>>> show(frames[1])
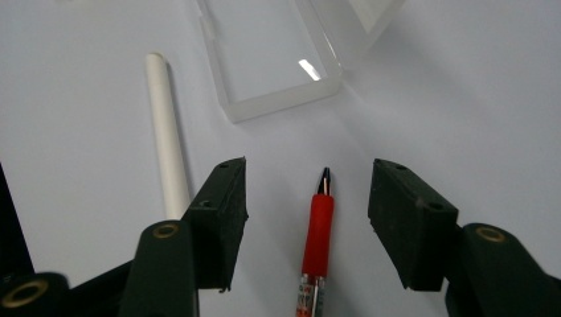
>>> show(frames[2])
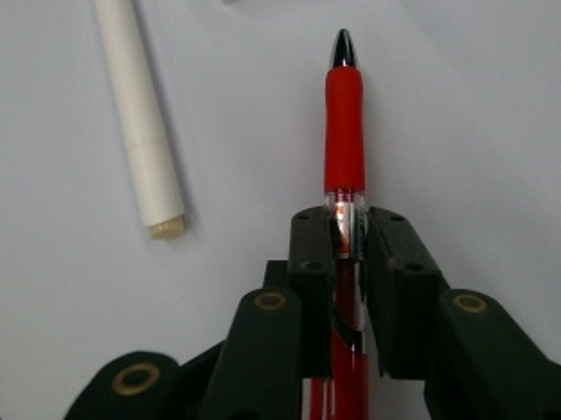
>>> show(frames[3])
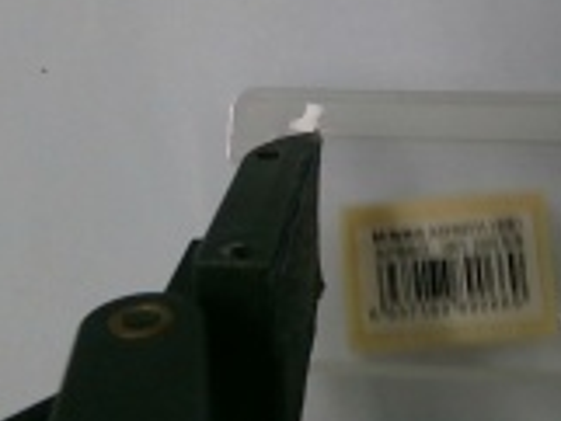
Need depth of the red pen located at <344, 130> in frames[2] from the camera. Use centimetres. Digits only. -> 9.5
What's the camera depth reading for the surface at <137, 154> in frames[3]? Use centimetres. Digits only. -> 14.6
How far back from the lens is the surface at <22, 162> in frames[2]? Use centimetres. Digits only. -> 13.7
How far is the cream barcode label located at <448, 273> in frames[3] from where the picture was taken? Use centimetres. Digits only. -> 11.5
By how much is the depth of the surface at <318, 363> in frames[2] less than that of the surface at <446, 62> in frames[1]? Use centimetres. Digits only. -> 10.6
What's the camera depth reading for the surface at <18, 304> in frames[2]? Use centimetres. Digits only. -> 12.5
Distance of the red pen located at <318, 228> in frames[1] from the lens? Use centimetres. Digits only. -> 14.1
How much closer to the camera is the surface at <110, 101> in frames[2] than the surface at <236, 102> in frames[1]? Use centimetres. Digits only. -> 2.3
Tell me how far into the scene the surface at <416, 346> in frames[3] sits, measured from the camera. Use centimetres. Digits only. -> 11.5
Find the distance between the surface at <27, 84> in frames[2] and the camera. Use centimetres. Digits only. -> 14.5
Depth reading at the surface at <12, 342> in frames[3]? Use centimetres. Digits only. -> 14.4
